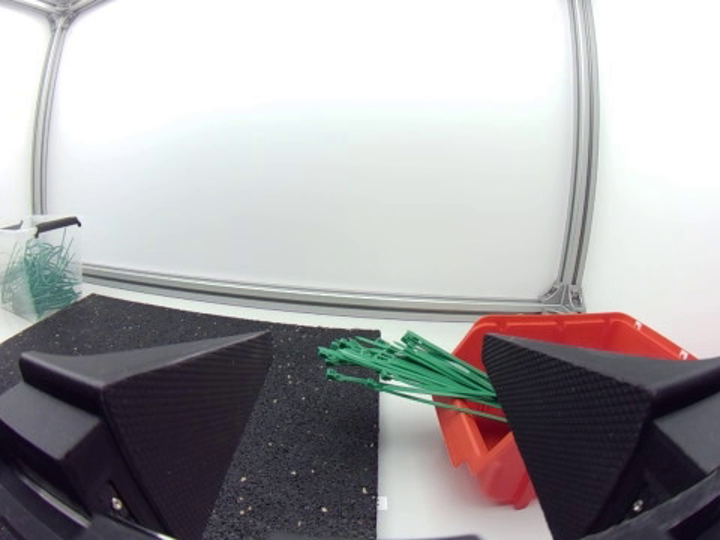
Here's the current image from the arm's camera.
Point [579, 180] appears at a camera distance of 522 mm.
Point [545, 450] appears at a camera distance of 64 mm.
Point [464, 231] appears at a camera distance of 605 mm.
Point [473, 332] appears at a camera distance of 309 mm.
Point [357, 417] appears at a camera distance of 326 mm.
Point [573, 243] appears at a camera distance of 553 mm.
